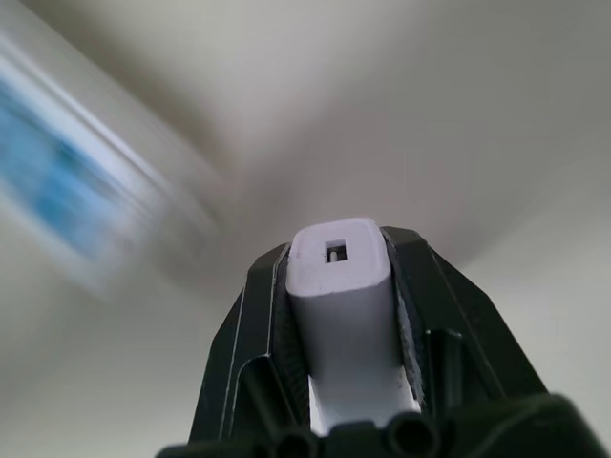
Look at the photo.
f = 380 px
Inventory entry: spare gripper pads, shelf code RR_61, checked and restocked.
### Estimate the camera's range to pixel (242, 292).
7.3 cm

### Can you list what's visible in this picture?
black gripper jaws, a pale object with a small slot, a blurry white and blue item, a plain pale surface

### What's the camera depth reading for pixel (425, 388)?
6.4 cm

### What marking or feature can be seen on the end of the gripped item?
a small dark rectangular opening

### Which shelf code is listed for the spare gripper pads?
RR_61

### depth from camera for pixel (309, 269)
7.9 cm

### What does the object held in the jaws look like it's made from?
It looks like it is made of smooth, hard plastic.

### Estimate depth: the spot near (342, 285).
7.3 cm

